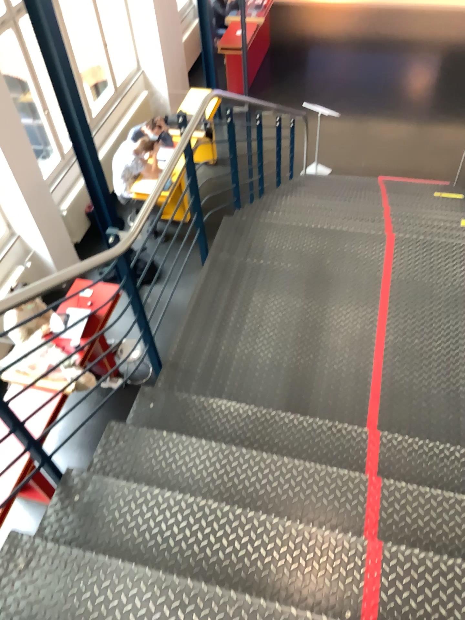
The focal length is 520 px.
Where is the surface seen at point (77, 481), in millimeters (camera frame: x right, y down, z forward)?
(-577, 669, 1943)

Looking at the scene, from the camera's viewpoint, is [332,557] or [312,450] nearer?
[332,557]

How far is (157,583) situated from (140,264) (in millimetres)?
1411

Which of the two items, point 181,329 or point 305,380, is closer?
point 305,380

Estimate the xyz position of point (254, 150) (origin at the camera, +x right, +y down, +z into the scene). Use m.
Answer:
(0.19, -1.27, 4.30)

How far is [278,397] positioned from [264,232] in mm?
1288

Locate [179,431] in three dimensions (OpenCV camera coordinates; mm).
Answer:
(-234, 572, 2322)

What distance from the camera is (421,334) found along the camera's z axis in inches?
112

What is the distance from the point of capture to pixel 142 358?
2615mm

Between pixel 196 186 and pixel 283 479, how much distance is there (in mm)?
1877

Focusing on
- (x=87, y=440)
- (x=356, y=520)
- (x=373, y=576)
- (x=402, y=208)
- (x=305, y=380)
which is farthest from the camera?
(x=402, y=208)

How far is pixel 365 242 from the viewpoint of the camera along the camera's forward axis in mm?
3424

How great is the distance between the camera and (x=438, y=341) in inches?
110

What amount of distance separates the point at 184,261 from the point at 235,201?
3.34 ft

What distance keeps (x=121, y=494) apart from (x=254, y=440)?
660 mm

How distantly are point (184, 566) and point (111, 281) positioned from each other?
46.9 inches

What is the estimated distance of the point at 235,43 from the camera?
3943 mm

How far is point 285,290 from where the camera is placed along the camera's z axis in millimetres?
3148

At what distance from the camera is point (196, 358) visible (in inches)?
112

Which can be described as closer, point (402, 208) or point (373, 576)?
point (373, 576)

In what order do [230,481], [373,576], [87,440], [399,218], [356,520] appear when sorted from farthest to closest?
[399,218] > [87,440] > [230,481] > [356,520] > [373,576]

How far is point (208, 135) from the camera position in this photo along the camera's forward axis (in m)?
3.46

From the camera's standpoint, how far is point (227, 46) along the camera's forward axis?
3928 millimetres
